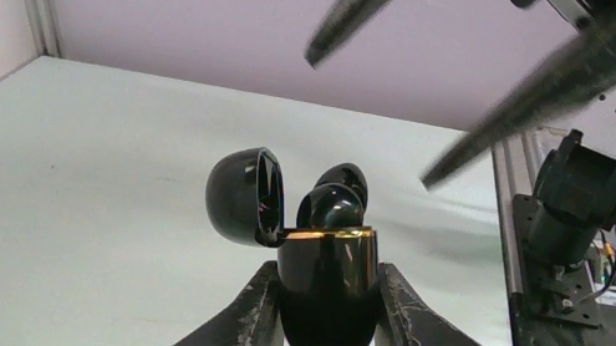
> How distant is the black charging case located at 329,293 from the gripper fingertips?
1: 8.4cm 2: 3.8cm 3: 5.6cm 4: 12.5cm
2
